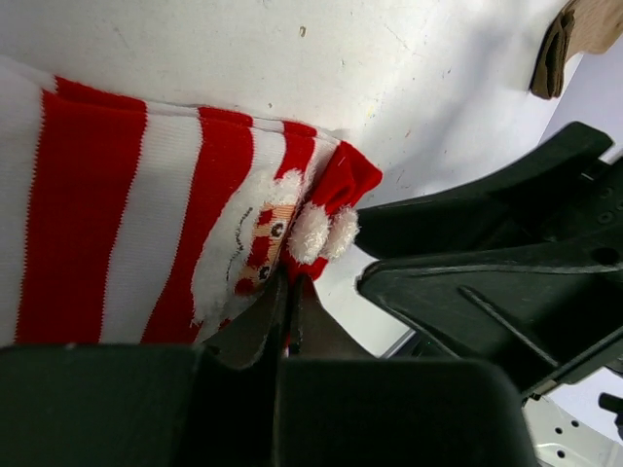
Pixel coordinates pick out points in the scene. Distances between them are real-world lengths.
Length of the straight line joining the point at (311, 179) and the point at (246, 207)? 0.026 metres.
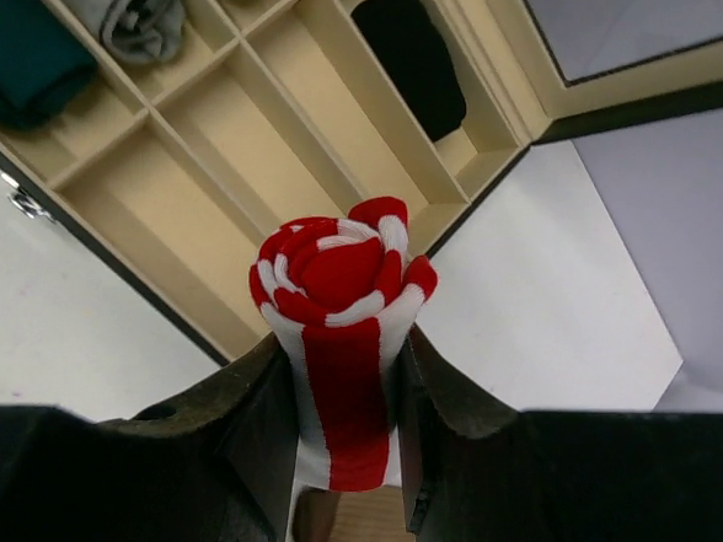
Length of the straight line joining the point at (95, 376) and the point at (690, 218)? 0.451 metres.
